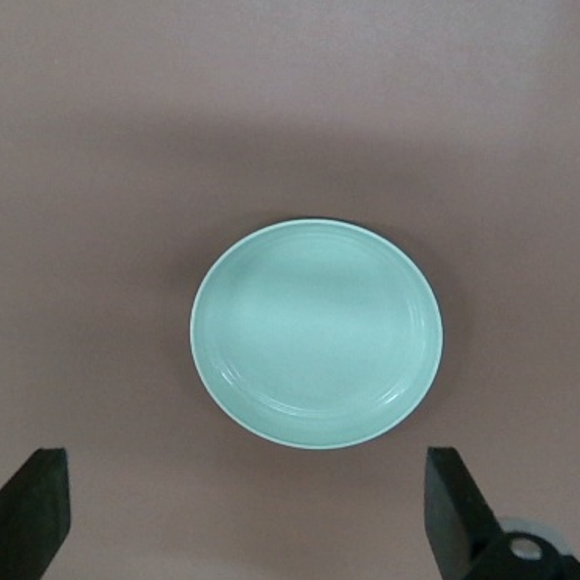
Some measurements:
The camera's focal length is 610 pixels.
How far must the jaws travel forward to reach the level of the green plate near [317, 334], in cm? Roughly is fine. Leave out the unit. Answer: 33
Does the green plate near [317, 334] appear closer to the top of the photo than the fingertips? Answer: yes
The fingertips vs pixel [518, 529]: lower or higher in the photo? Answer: higher
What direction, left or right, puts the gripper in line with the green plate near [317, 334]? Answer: right
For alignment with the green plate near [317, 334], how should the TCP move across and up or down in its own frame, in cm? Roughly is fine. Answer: right by 3, then down by 5
